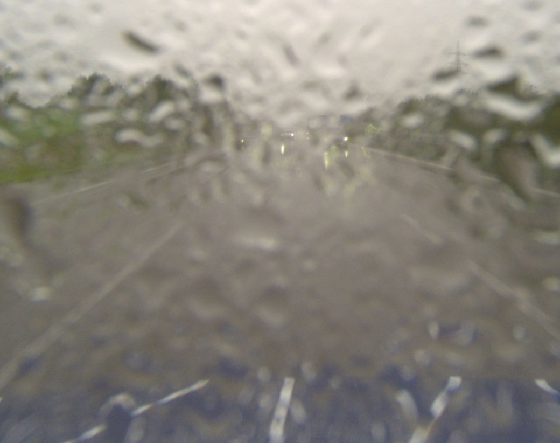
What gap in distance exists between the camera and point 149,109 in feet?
167

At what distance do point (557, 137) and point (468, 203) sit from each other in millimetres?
5103

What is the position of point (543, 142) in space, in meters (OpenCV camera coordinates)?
(7.38, -2.25, 13.41)

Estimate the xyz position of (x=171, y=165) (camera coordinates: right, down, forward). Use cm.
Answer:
(-519, -279, 2348)

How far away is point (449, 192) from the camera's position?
11883 millimetres

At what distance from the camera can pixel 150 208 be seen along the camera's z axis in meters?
10.9

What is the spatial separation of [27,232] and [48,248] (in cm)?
146

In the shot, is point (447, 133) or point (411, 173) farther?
point (447, 133)

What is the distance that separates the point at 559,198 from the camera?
11.9 meters

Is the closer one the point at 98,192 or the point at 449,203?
the point at 449,203

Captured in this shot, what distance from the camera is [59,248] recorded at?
24.5 ft

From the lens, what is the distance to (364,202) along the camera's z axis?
1066cm

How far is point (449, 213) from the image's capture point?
9194 mm

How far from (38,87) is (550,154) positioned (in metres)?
19.0

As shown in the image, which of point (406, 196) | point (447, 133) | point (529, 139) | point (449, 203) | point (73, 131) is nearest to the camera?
point (449, 203)

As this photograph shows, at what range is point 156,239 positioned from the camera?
7825mm

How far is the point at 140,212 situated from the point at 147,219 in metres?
0.83

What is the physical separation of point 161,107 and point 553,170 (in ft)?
148

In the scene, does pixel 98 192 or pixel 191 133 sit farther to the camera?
pixel 191 133

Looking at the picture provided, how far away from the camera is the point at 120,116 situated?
146 feet

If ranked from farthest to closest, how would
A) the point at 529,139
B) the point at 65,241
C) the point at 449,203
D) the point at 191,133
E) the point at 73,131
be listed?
1. the point at 191,133
2. the point at 73,131
3. the point at 529,139
4. the point at 449,203
5. the point at 65,241

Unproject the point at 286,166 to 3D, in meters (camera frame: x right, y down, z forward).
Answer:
(0.04, -0.33, 2.83)

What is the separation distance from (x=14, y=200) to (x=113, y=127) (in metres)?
30.9
